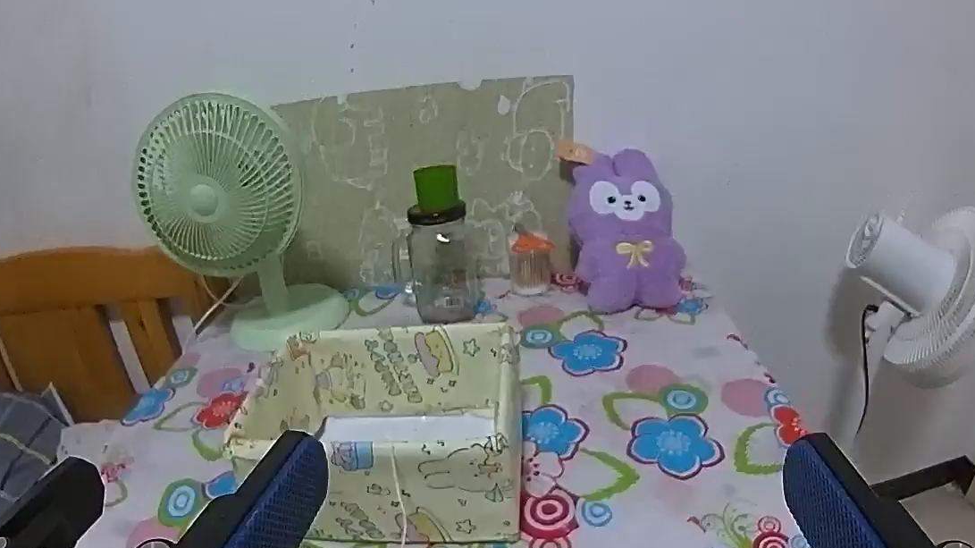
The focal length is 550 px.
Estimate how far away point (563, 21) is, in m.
0.68
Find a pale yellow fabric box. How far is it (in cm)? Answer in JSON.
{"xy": [457, 484], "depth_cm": 32.2}
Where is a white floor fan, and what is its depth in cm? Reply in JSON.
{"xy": [948, 282], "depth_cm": 64.3}
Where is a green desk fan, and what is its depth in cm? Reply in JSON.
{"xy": [218, 165], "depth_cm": 48.6}
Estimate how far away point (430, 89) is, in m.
0.70
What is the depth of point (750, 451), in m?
0.42
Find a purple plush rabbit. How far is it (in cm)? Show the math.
Pixel: (620, 210)
Edge pixels: (577, 239), (671, 225)
Span in the image = √((671 − 577)² + (239 − 225)²) = 95 px
True span ≈ 12.0 cm
Distance from the camera = focal length × true span / span in the image = 550 × 12.0 / 95 = 69.5 cm
